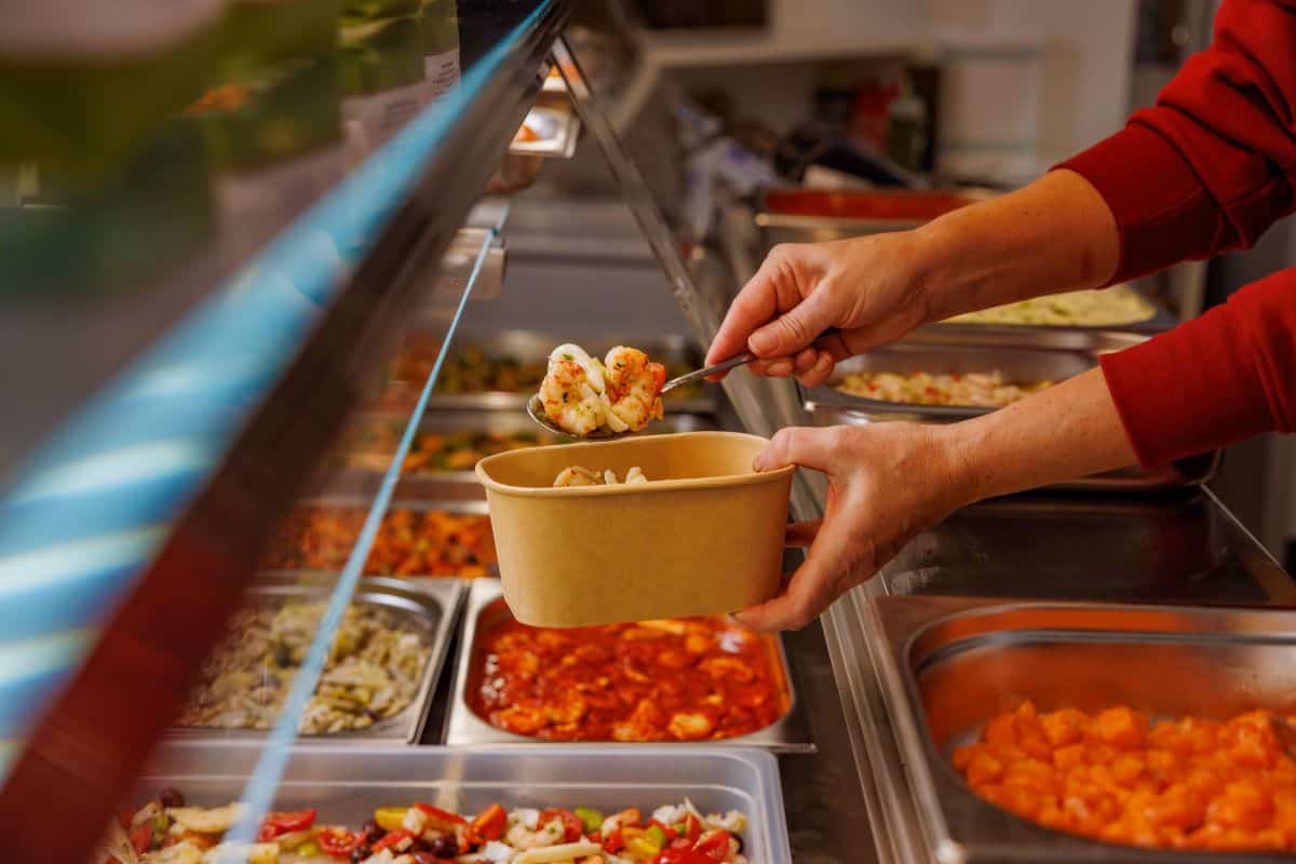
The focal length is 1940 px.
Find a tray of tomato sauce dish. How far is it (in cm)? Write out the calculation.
Position in the image: (620, 683)
Endpoints: (456, 670), (793, 696)
Apparent span = √((793 − 456)² + (696 − 670)²) = 338 px
Actual span ≈ 24.3 cm
Depth = focal length × actual span / apparent span = 1940 × 24.3 / 338 = 139.5 cm
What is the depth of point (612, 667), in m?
1.42
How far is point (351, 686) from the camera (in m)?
1.39
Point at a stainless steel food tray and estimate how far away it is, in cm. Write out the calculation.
Position in the image: (1016, 367)
Endpoints: (798, 387), (1218, 453)
Apparent span = √((1218 − 798)² + (453 − 387)²) = 425 px
Actual span ≈ 36.2 cm
Depth = focal length × actual span / apparent span = 1940 × 36.2 / 425 = 165.2 cm
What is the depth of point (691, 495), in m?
0.97
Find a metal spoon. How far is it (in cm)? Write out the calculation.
Position in the image: (669, 387)
Endpoints: (537, 422), (754, 358)
Apparent span = √((754 − 537)² + (422 − 358)²) = 226 px
Actual span ≈ 12.7 cm
Depth = focal length × actual span / apparent span = 1940 × 12.7 / 226 = 109.0 cm
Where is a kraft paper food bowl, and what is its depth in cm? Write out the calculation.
Position in the image: (637, 530)
Endpoints: (495, 538), (785, 520)
Apparent span = √((785 − 495)² + (538 − 520)²) = 291 px
Actual span ≈ 14.8 cm
Depth = focal length × actual span / apparent span = 1940 × 14.8 / 291 = 98.7 cm
